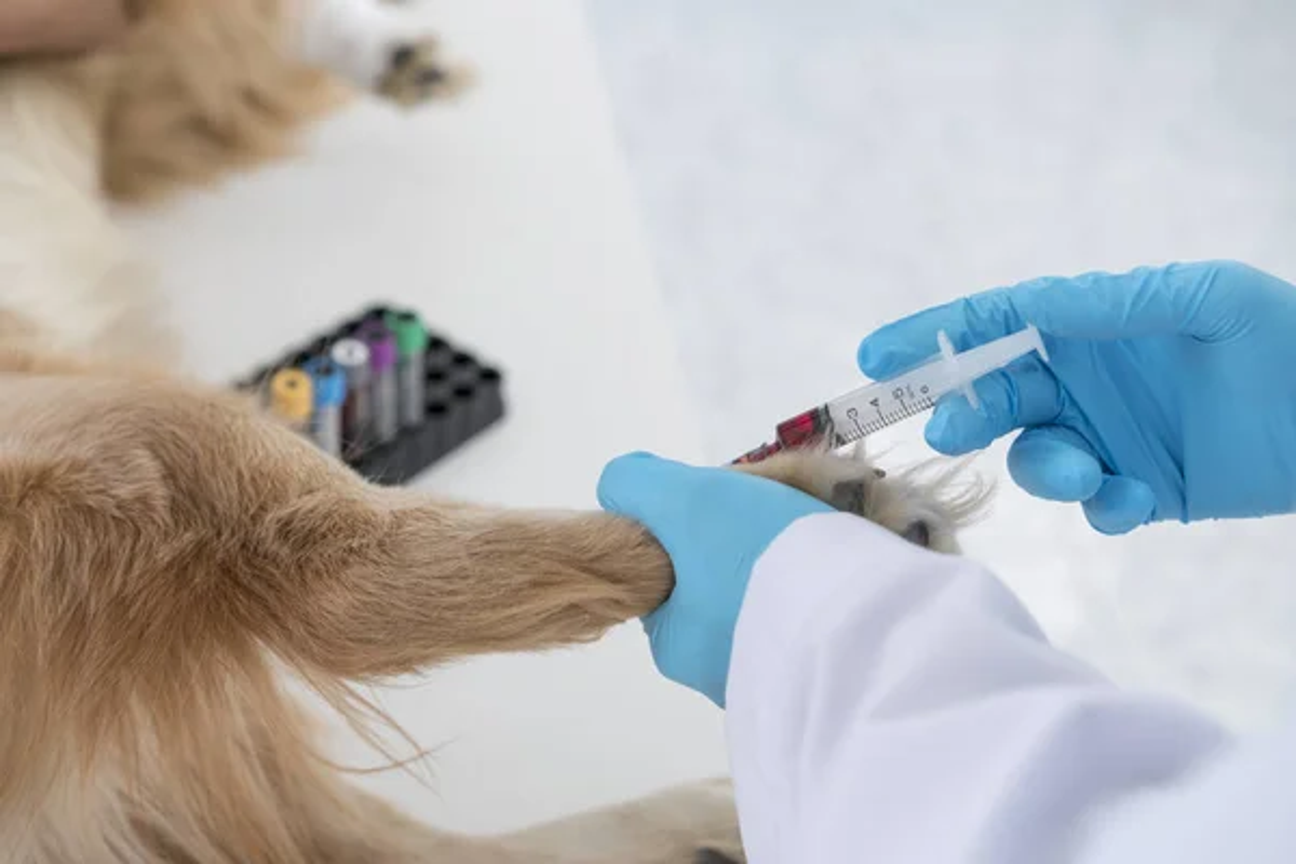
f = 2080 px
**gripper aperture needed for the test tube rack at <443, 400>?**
3.0 in

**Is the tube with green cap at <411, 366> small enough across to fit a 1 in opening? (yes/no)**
Yes

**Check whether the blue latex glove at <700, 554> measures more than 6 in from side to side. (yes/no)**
No

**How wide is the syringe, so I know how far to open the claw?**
0.6 in

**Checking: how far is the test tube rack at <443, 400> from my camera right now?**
38.8 in

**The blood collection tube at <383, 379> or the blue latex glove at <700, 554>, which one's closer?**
The blue latex glove

